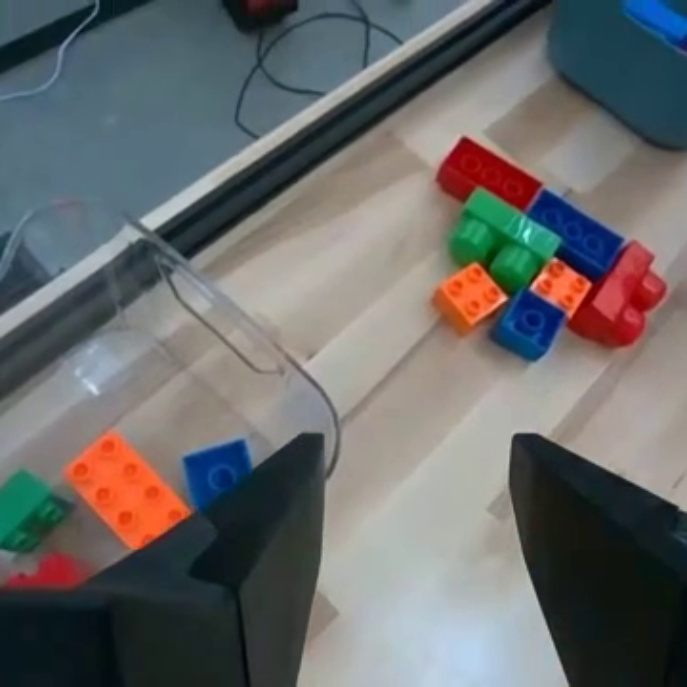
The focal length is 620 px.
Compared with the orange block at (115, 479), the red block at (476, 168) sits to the right in the photo.
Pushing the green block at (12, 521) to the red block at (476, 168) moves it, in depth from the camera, farther
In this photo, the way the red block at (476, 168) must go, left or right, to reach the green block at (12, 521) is left.
